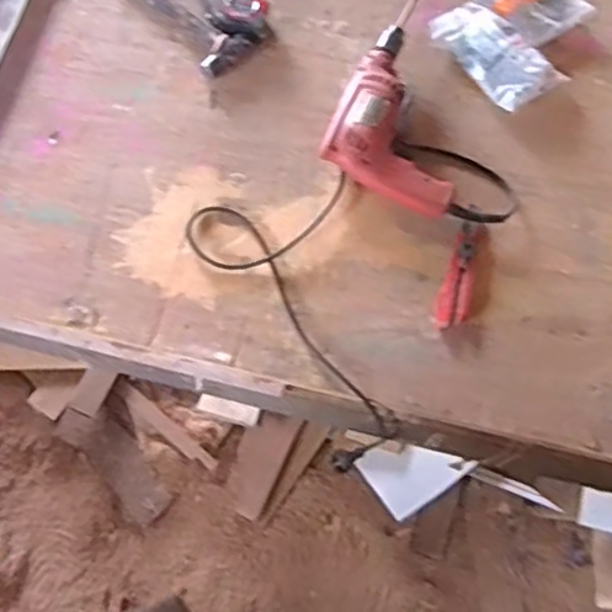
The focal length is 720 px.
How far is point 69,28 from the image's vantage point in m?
0.915

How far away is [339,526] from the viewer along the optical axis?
1.521 m

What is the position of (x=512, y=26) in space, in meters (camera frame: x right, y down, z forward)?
(0.278, -0.381, 0.988)

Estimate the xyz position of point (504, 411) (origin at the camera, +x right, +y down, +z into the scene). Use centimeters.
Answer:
(21.2, 11.4, 81.4)

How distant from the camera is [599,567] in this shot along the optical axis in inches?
57.83

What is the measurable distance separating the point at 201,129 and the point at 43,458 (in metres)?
0.917

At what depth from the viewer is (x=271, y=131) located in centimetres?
91.3

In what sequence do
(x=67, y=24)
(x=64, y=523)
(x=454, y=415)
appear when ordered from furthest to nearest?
1. (x=64, y=523)
2. (x=67, y=24)
3. (x=454, y=415)

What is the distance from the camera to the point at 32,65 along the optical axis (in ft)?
2.933

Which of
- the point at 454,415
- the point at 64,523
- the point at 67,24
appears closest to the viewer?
the point at 454,415

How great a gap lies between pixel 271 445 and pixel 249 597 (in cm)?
30.6

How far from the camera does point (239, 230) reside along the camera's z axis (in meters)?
0.854

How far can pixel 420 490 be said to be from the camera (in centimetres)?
148.3

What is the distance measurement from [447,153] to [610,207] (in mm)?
211

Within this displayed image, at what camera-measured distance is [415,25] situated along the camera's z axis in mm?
981

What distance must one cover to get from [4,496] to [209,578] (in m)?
0.465

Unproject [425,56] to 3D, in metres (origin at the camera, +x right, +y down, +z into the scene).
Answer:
(0.159, -0.339, 0.975)

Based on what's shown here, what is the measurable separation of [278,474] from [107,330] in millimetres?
824

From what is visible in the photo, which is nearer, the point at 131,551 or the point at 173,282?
the point at 173,282

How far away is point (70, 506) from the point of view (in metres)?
1.488

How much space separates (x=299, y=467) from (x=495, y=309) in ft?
2.598

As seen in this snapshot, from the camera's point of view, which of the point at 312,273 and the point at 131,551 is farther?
the point at 131,551

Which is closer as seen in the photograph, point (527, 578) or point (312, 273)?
point (312, 273)
